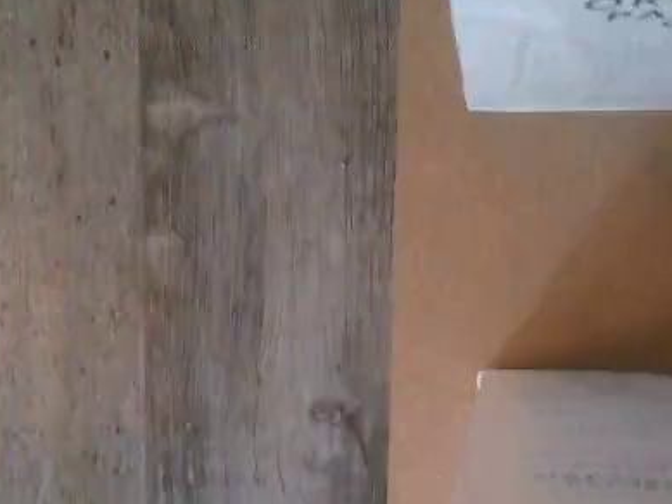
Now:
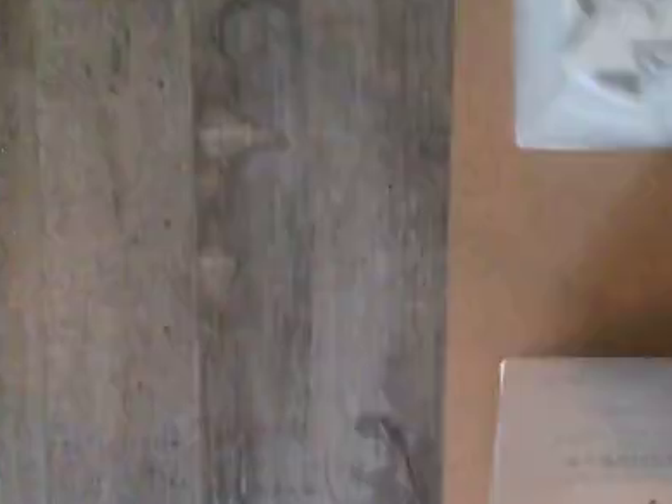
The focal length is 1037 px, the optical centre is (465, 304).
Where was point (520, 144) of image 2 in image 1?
[470, 106]
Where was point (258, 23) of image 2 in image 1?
out of view
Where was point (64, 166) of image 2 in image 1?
[7, 141]
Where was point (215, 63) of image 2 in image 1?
[163, 34]
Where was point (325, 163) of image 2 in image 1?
[278, 138]
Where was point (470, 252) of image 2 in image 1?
[419, 219]
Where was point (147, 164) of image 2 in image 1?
[93, 139]
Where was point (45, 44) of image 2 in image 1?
out of view
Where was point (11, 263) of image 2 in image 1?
out of view
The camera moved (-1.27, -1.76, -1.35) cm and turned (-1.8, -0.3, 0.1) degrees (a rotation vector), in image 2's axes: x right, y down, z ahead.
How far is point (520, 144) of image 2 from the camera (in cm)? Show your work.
Same point in image 1: (470, 106)
Lens distortion: small
Without the rotation = (470, 106) rotated by (1.8, 0.3, -0.1) degrees = (475, 72)
Disparity in y = 72 - 144 = -72 px
Pixels from centre = 72 - 304 = -232 px
Depth = (focal length × move down - pixels from centre × move ahead) / disparity = (1037 × (-1.76) - (-232) × (-1.35)) / (-72) = (-1825.12 - 313.2) / (-72) = -2138.32 / (-72) = 29.7 cm
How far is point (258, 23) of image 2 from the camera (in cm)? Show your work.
Same point in image 1: out of view, so can't triangulate
Depth ≈ 36.5 cm
